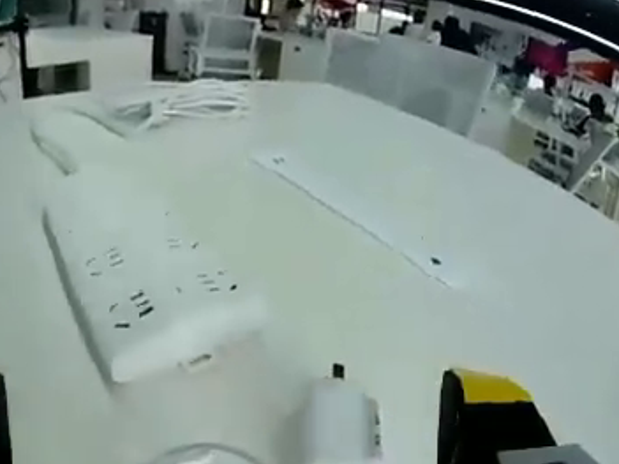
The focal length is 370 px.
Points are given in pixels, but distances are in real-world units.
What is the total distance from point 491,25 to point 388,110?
4.32 meters

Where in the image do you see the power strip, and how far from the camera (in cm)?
(149, 288), 18.2 cm

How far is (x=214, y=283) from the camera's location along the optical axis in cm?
20.3

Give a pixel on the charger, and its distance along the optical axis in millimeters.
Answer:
(337, 434), 133 millimeters

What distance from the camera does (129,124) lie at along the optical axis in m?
0.47

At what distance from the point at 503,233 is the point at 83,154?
0.51 meters

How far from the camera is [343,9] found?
4765 mm

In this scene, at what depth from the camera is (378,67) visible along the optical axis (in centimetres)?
115.3

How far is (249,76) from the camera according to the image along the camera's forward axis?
2.98 meters

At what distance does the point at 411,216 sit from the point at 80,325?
334mm

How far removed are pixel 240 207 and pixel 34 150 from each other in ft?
0.92

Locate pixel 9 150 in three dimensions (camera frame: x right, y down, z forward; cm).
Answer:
(-36.7, -10.2, 34.5)

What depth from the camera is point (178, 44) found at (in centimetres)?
394.3

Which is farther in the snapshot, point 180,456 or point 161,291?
point 161,291

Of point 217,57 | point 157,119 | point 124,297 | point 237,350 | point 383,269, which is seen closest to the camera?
point 124,297

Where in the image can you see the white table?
(579, 327)

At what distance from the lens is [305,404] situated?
0.15m

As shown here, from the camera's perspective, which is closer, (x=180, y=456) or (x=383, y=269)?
(x=180, y=456)

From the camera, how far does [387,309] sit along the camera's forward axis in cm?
25.9

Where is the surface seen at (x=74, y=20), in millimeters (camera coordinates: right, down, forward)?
(-3087, -2996, 3789)
